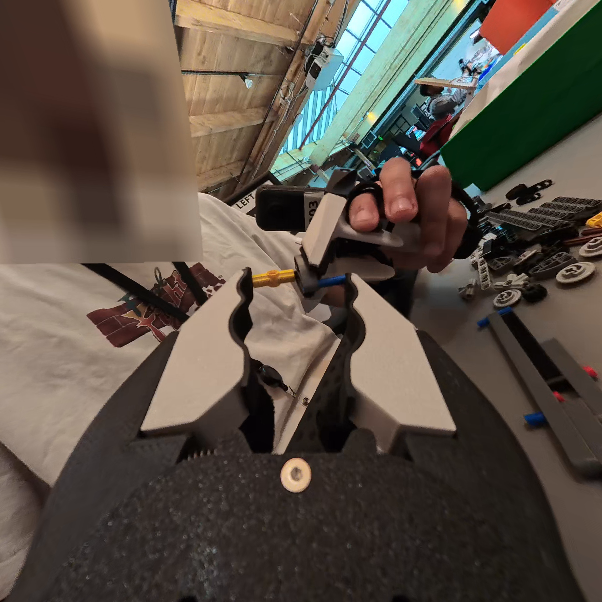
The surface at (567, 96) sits 12 in from the camera.
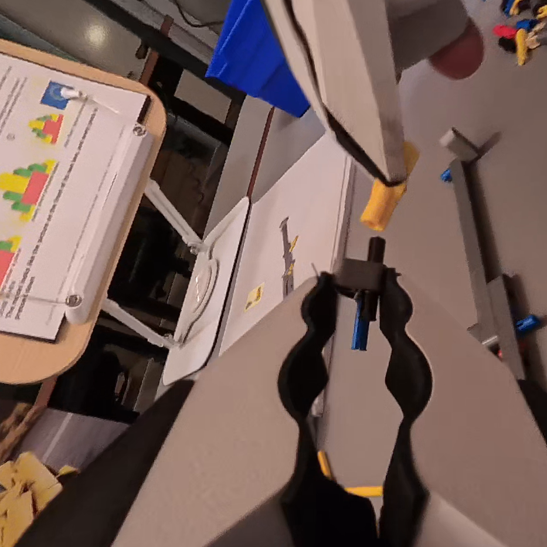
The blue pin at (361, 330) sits 6 in from the camera.
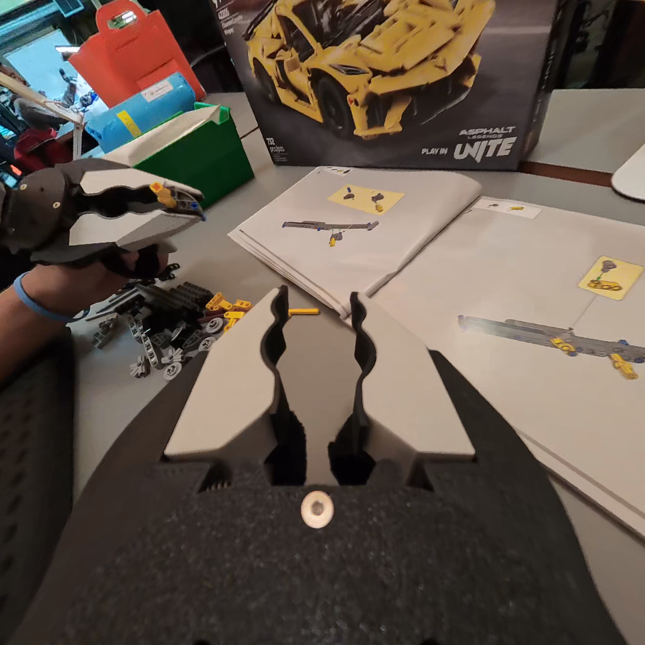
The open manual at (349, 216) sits 13 in from the camera.
